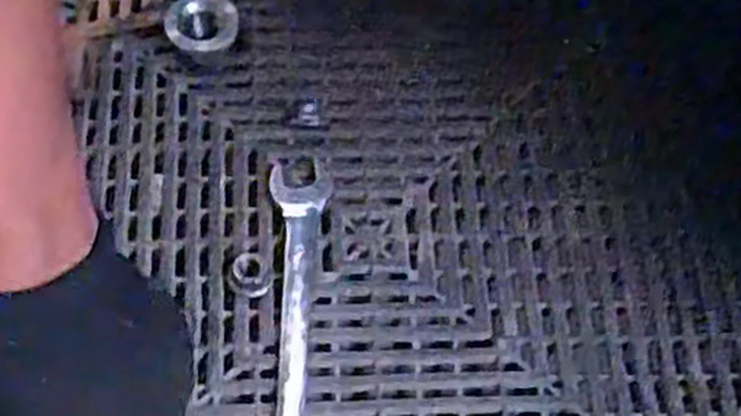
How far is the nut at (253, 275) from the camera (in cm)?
49.6
